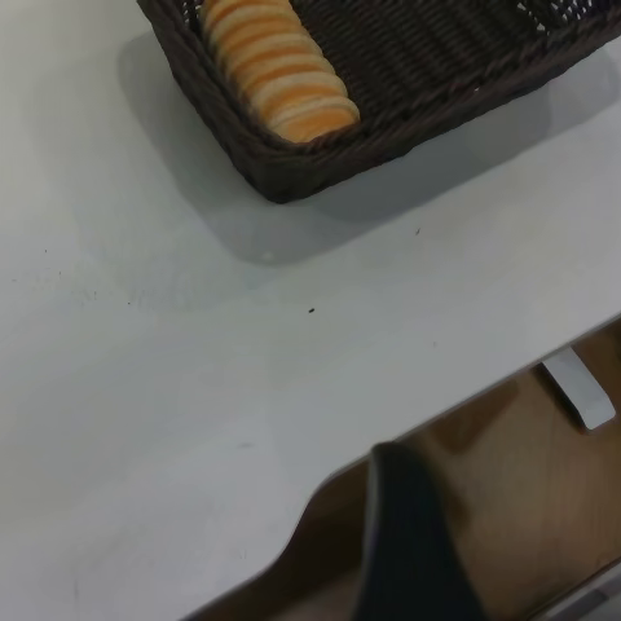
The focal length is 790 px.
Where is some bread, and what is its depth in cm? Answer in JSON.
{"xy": [276, 65], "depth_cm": 45.6}
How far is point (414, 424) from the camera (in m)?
0.443
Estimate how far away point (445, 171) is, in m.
0.513
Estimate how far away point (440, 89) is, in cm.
41.2
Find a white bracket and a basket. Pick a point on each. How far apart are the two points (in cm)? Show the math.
White bracket: pixel (580, 387), depth: about 134.9 cm
Basket: pixel (263, 155), depth: about 39.6 cm
Gap across the image: about 58.9 cm
Depth gap = 134.9 - 39.6 = 95.3 cm
Total distance = sqrt(gap across the image^2 + depth gap^2) = sqrt(58.9^2 + 95.3^2) = 112.0 cm
